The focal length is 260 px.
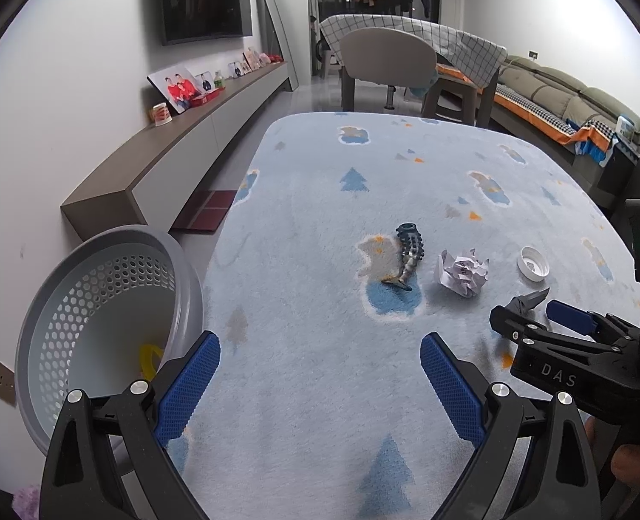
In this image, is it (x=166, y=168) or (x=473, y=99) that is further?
(x=473, y=99)

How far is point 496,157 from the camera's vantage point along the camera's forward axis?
38.4cm

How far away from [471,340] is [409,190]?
7.61 inches

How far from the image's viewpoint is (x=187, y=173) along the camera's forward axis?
726 millimetres

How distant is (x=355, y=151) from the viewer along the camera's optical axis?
1.196 feet

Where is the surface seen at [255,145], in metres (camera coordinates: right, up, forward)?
(-0.389, 0.690, 1.425)

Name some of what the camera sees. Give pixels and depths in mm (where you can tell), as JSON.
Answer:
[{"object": "long grey-brown shelf", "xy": [171, 147], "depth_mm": 611}, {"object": "green sofa", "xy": [576, 91]}, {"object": "dark flat television", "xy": [205, 7]}]

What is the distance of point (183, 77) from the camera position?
875 mm

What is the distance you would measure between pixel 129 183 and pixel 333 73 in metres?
3.958

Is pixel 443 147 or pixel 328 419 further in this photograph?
pixel 443 147

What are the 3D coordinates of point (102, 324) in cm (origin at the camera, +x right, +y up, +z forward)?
(-31.1, -9.2, 26.7)

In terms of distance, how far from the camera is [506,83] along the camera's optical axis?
1811 millimetres

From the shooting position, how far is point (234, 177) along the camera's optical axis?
45.96 inches

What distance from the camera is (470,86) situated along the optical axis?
1.056 meters

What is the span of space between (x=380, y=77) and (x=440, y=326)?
0.960 metres

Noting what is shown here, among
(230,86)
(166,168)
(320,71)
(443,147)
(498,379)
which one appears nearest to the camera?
(498,379)

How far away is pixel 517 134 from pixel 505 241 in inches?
80.56

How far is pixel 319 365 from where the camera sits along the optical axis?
0.530 feet
